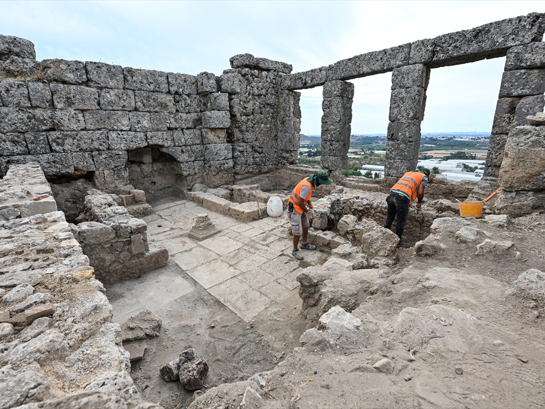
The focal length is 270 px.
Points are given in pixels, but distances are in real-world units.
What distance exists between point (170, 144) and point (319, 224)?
5380 mm

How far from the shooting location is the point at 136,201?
24.8 ft

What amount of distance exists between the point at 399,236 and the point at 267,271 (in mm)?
2470

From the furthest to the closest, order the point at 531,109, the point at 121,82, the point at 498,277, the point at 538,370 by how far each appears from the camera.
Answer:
the point at 121,82 > the point at 531,109 > the point at 498,277 > the point at 538,370

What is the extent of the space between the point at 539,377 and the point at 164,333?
132 inches

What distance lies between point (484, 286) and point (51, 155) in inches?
339

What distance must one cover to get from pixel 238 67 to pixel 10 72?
18.6 ft

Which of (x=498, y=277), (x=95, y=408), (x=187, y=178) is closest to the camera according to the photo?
(x=95, y=408)

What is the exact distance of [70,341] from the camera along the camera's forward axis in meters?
1.60

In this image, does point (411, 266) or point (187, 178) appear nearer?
point (411, 266)

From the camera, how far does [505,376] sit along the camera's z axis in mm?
1535

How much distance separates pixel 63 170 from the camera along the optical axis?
6866mm

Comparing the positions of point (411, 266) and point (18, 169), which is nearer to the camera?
point (411, 266)

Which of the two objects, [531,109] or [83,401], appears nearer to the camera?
[83,401]

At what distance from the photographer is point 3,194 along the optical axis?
12.2 ft

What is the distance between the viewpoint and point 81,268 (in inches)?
91.1

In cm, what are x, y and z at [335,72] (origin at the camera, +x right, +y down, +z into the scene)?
(181, -379, 783)

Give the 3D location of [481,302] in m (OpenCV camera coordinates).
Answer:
(1.71, 0.80, 2.21)

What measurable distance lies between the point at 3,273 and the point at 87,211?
391 centimetres

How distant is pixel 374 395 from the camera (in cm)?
150

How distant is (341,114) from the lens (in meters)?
7.98

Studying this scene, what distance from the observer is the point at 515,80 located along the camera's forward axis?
5304 mm

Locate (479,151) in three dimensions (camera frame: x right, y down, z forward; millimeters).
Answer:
(10175, -2601, 13320)
